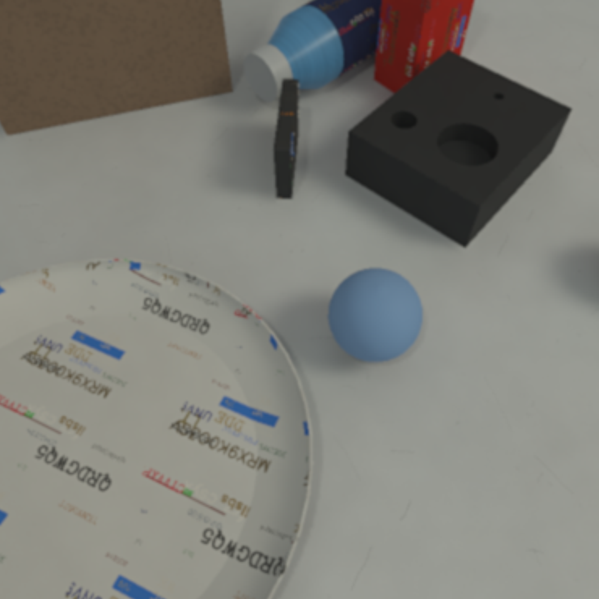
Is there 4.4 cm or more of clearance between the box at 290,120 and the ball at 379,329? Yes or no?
yes
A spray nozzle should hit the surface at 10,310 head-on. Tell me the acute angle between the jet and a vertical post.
27°
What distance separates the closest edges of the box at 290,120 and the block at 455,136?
2.9 cm
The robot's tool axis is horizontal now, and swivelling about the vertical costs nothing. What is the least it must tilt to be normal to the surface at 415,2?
0°
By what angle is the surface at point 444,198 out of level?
89°
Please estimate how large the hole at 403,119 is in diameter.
1.5 cm
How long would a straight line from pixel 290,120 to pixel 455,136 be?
9.3 cm
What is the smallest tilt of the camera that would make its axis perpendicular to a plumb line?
57°
